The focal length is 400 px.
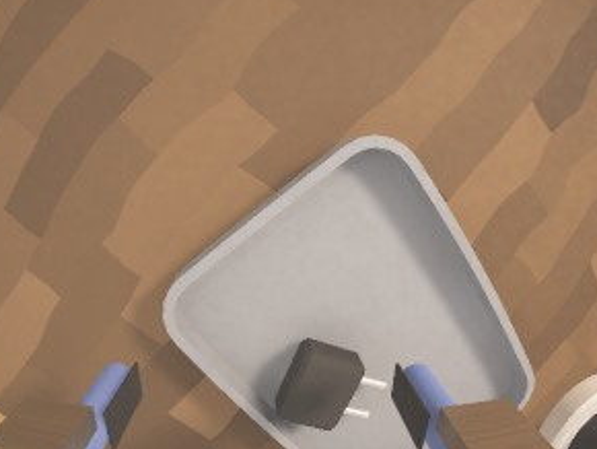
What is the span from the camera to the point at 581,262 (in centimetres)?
20.2

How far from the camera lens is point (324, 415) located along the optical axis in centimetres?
17.4

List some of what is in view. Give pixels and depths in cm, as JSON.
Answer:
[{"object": "tray", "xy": [355, 297], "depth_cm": 18.6}, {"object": "charger", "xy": [322, 386], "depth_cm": 17.0}]

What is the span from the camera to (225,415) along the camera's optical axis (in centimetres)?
19.4

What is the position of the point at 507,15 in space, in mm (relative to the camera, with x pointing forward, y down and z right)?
(170, -108, 109)

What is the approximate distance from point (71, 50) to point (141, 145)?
0.058 m

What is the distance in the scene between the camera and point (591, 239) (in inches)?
7.90

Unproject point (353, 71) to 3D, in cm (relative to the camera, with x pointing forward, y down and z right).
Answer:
(16.9, -6.8, 2.5)

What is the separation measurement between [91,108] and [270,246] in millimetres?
102

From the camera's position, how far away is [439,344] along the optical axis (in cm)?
19.7

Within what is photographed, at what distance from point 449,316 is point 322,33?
14.9 centimetres

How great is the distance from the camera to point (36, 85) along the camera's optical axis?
152mm

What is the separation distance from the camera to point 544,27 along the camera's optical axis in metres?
0.173

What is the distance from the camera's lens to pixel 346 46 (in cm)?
16.6
